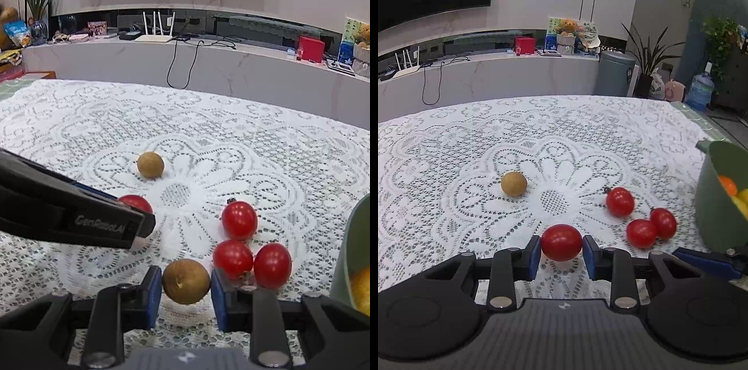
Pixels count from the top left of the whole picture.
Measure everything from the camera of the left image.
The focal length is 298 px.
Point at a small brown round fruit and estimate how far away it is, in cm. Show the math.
Location: (187, 280)
Endpoints: (186, 258), (186, 305)
Apparent size = 305 - 258 = 47 px
Actual size ≈ 2.3 cm
Depth = focal length · actual size / apparent size = 298 · 2.3 / 47 = 14.6 cm
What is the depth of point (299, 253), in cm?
23.5
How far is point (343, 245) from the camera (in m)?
0.13
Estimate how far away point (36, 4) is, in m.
1.56
